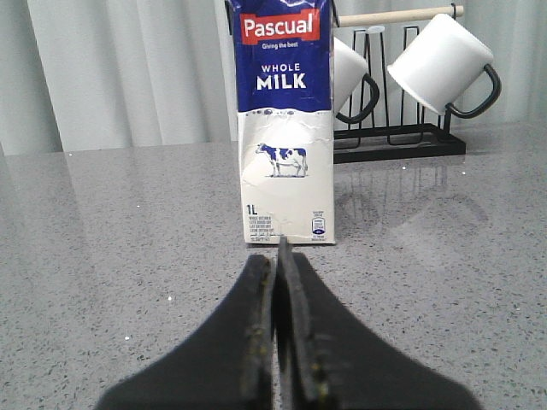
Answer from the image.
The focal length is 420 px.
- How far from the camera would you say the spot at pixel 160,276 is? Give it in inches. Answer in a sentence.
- The spot at pixel 160,276 sits 12.7 inches from the camera.
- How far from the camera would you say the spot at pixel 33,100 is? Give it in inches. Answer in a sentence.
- The spot at pixel 33,100 sits 28.1 inches from the camera.
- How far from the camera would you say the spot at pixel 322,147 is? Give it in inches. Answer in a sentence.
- The spot at pixel 322,147 sits 12.3 inches from the camera.
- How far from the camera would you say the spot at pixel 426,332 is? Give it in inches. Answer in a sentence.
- The spot at pixel 426,332 sits 9.6 inches from the camera.
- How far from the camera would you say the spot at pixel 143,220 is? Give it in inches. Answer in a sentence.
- The spot at pixel 143,220 sits 16.9 inches from the camera.
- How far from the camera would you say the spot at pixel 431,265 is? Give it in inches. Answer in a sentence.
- The spot at pixel 431,265 sits 12.2 inches from the camera.
